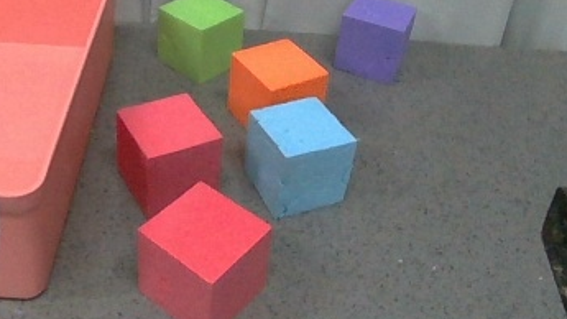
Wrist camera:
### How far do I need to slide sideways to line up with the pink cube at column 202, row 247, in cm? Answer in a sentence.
Measured left/right from the fingertips, the pink cube at column 202, row 247 sits 1.1 centimeters to the left.

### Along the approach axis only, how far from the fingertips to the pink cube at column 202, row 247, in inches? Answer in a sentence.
The axial distance from the jaws to the pink cube at column 202, row 247 is 8.2 inches.

